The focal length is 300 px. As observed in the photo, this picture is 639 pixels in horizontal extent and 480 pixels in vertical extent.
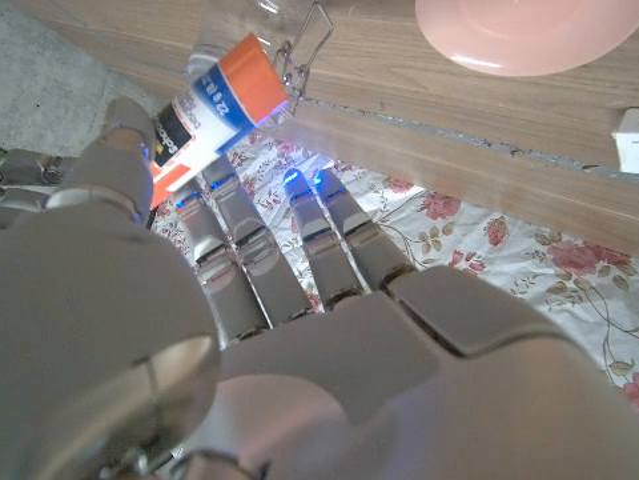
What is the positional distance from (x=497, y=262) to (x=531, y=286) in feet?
0.19

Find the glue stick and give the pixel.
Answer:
[214,108]

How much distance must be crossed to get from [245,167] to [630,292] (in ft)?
2.44

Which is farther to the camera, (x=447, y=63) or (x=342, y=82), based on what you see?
(x=342, y=82)

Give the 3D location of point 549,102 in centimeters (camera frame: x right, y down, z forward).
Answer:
(16.4, -9.1, 23.5)

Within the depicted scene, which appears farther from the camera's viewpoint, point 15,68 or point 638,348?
point 15,68

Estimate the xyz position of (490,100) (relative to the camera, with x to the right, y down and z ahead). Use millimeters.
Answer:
(136, -103, 259)

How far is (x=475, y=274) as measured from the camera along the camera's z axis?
0.54 m

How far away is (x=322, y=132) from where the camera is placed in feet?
1.71

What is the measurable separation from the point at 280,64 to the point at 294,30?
10.0cm

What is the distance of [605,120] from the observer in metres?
0.23

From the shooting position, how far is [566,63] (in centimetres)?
18.2

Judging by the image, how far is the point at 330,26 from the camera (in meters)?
0.24

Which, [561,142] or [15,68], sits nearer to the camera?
[561,142]

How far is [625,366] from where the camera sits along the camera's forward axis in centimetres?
45.6

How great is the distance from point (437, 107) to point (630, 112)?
5.04 inches

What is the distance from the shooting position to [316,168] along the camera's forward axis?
2.259 feet

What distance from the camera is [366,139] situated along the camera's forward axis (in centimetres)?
46.6
